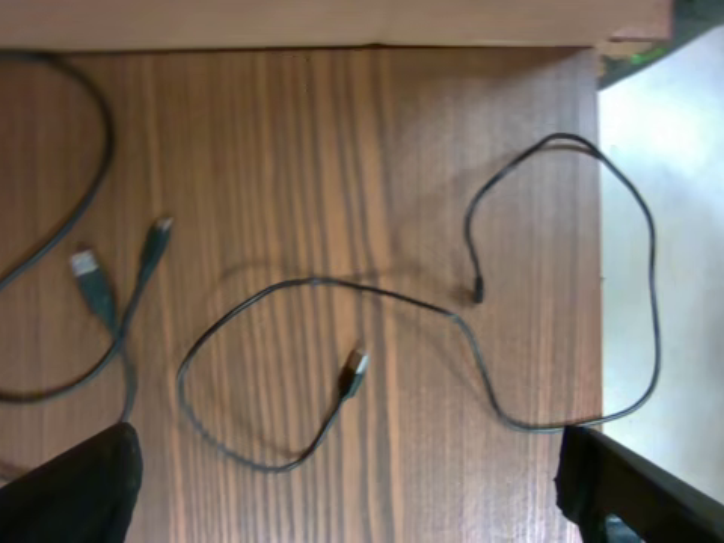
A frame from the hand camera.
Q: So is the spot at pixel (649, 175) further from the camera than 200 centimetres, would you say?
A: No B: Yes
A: A: No
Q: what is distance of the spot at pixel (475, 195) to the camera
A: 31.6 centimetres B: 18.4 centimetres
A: A: 31.6 centimetres
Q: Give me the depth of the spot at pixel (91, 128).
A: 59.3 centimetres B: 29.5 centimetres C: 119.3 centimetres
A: B: 29.5 centimetres
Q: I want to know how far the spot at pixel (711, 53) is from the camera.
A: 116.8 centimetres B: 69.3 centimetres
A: A: 116.8 centimetres
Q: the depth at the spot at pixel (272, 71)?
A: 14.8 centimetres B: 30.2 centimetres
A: B: 30.2 centimetres
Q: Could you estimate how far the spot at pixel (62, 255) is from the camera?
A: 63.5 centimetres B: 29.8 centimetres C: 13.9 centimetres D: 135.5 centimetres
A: B: 29.8 centimetres
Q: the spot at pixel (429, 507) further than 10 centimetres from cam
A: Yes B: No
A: A: Yes
